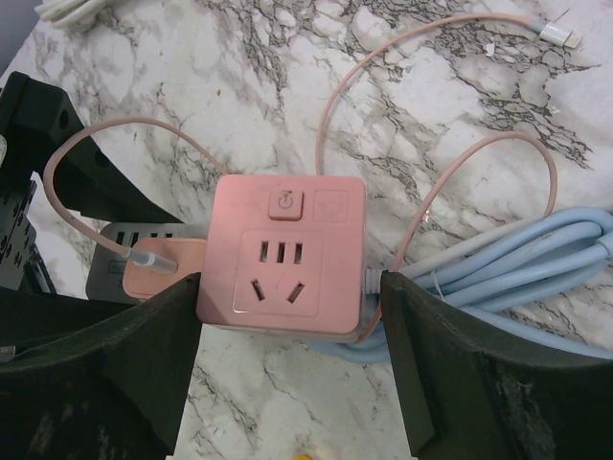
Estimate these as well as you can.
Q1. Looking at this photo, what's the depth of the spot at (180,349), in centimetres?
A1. 12.0 centimetres.

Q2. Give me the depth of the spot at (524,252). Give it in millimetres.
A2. 176 millimetres.

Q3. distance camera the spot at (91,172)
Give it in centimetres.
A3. 17.0 centimetres.

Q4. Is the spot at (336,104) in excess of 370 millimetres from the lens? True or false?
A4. False.

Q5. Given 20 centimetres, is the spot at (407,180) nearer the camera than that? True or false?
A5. False.

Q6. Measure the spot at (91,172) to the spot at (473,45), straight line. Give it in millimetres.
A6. 232 millimetres.

